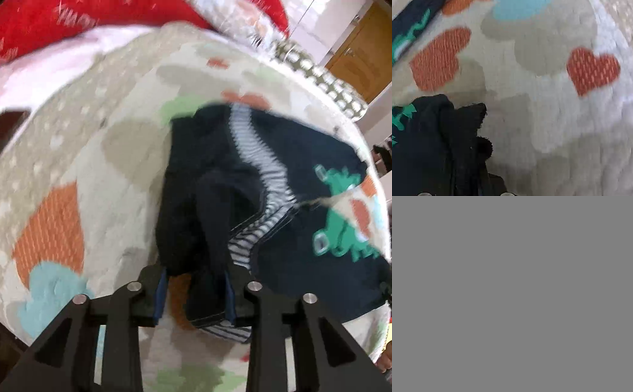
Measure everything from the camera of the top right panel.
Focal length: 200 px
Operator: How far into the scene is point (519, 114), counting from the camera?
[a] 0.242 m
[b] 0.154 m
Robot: b
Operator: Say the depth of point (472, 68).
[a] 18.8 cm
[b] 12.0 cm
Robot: a
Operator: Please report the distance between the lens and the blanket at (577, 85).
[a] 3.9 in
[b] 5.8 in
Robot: b
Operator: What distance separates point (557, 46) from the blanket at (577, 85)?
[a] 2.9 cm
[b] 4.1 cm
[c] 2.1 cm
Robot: b
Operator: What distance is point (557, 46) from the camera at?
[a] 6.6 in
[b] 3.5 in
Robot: a
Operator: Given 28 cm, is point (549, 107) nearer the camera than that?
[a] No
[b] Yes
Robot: b
